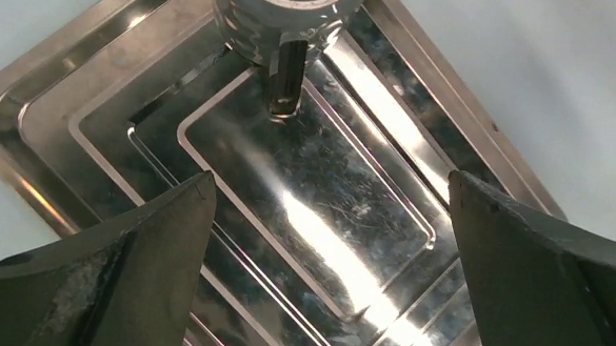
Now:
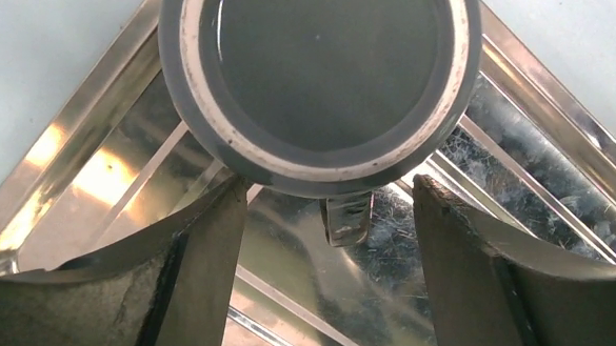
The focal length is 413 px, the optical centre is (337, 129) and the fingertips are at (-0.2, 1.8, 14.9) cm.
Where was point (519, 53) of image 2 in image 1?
[418, 32]
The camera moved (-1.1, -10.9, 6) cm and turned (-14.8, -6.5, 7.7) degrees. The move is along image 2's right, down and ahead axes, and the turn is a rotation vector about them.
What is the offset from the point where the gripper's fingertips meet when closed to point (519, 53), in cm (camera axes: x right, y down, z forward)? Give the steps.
In image 1: (418, 32)
Lens distortion: small
Without the rotation = (418, 32) rotated by (14.8, 6.5, -7.7) degrees = (456, -111)
Shift in y = -111 − 53 = -164 px
Pixels from centre = -111 − 129 = -240 px
Depth = (focal length × move down − pixels from centre × move ahead) / shift = (413 × (-10.9) − (-240) × 6) / (-164) = (-4501.7 − (-1440)) / (-164) = -3061.7 / (-164) = 18.7 cm
Right of the camera = (x − centre x) × depth / focal length = (519 − 337) × 18.7 / 413 = 8.2 cm
Down from the camera = (y − centre y) × depth / focal length = (53 − 129) × 18.7 / 413 = -3.4 cm
From the fingertips = (right, down, depth) − fingertips = (8.2, -3.4, 18.7) − (-0.2, 1.8, 14.9) = (8.4, -5.2, 3.8) cm
Is that point where the fingertips would close? no
